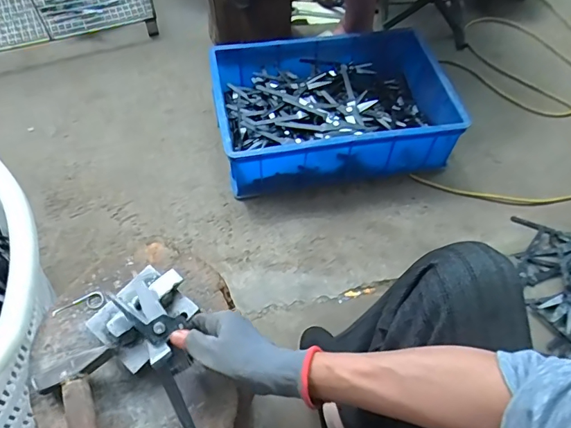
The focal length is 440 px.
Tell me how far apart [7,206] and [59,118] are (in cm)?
61.0

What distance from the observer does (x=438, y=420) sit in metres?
0.339

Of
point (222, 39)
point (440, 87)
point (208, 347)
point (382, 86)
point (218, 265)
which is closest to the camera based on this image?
point (208, 347)

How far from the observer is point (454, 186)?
1.024 meters

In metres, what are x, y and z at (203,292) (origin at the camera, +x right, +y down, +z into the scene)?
(-0.100, 0.096, 0.536)

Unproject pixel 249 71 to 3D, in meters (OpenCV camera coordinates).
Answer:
(-0.086, -0.344, 1.073)

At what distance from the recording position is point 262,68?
1.064 m

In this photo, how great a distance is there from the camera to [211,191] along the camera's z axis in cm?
97.8

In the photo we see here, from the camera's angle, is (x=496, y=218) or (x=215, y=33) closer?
(x=496, y=218)

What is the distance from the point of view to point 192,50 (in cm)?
125.4

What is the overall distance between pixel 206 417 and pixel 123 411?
0.292 feet

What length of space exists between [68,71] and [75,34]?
129 mm

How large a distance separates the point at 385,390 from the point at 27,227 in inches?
18.64

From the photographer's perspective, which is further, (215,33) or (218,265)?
(215,33)

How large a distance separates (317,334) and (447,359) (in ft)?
1.464

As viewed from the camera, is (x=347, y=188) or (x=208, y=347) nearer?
(x=208, y=347)

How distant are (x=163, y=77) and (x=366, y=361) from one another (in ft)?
3.419

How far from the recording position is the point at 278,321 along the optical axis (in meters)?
0.828

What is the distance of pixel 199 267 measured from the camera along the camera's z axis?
55.2cm

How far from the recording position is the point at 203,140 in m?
1.066

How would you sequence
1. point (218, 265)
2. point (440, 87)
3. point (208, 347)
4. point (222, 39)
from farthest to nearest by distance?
point (222, 39) → point (440, 87) → point (218, 265) → point (208, 347)

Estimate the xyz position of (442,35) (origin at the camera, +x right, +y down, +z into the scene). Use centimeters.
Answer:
(46.8, -53.2, 131.0)

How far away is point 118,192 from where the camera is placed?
99.0 centimetres
